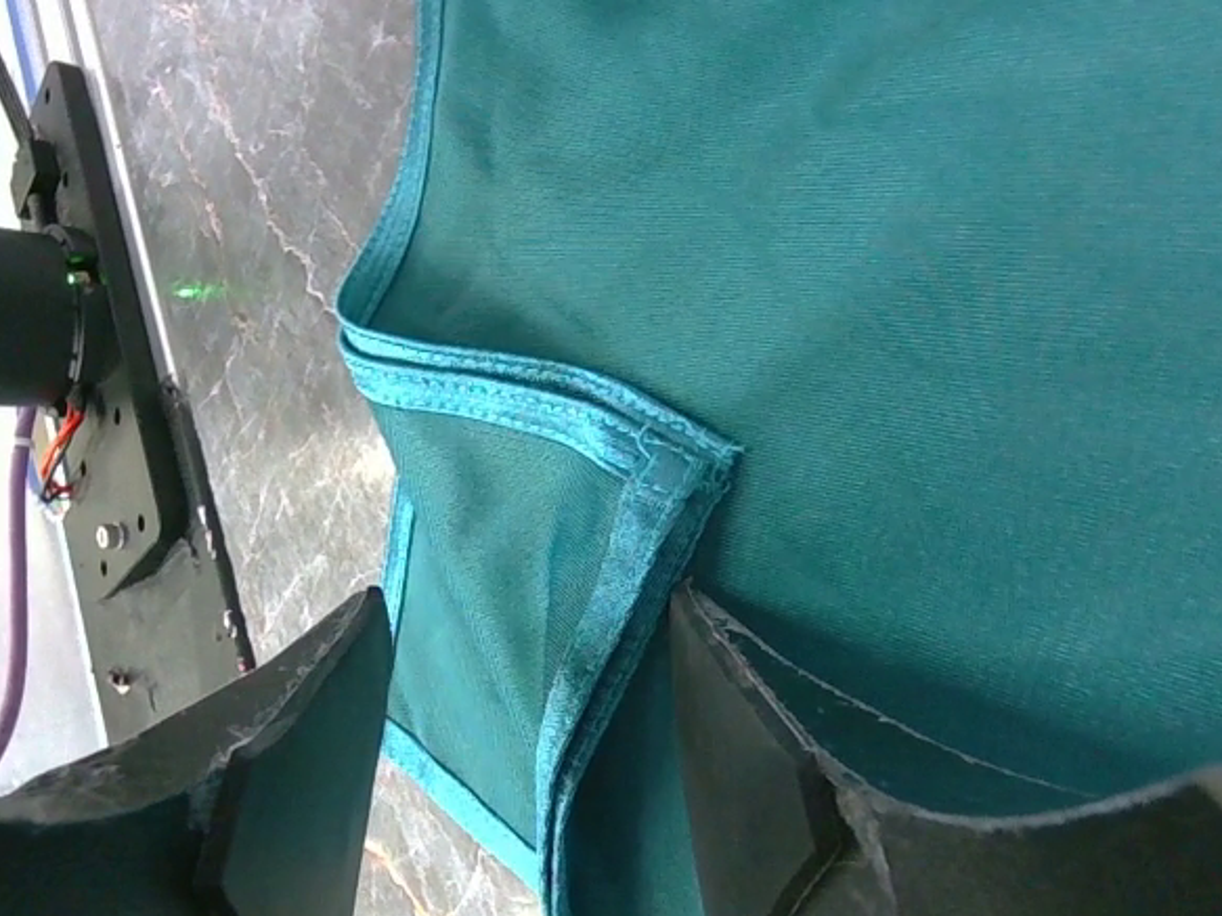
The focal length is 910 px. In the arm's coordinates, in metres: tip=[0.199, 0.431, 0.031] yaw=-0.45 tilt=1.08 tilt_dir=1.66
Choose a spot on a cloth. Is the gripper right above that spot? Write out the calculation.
Cloth: at (883, 313)
Going straight down, the gripper lands at: (588, 599)
Gap right in the image ≈ 0.051 m
Gap up in the image ≈ 0.044 m
Image right, in the arm's axes = (cos(yaw), sin(yaw)) = (cos(-0.45), sin(-0.45)) = (0.900, -0.435)
Image up, in the arm's axes = (-sin(yaw), cos(yaw)) = (0.435, 0.900)
Move = gap right × image right + gap up × image up = 0.051 × (0.900, -0.435) + 0.044 × (0.435, 0.900) = (0.065, 0.017) m
New position = tip + move = (0.199, 0.431) + (0.065, 0.017) = (0.264, 0.448) m
Length of the move = √(0.065² + 0.017²) = 0.067 m
Lined up (within 0.02 m)? 0.067 ≥ 0.02, so no
